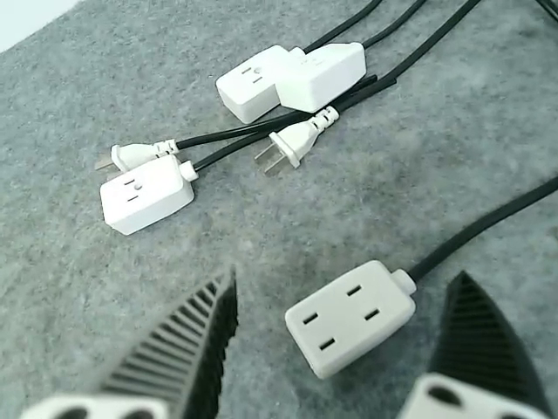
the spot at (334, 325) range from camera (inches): 6.1
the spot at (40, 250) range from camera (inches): 9.5
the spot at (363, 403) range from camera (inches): 6.3
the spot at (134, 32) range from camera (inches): 12.5
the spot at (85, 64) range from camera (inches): 12.4
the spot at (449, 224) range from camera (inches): 7.2
